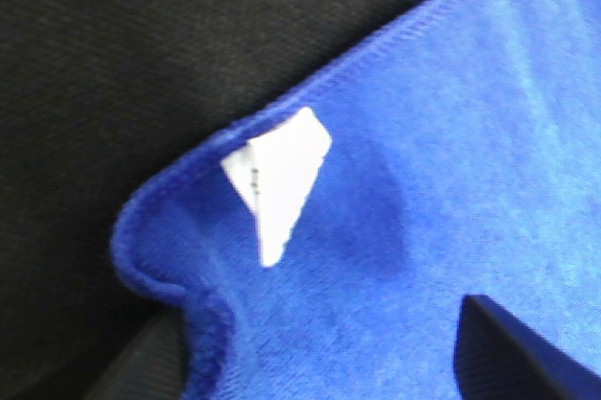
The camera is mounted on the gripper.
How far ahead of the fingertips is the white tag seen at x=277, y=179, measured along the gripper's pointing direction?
0.015 m
